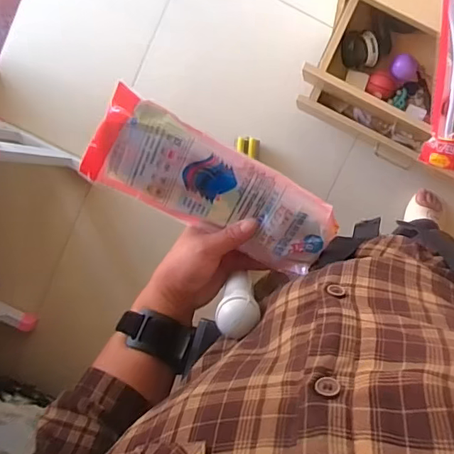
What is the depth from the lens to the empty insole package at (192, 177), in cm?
43.1
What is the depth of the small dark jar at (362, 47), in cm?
95.1
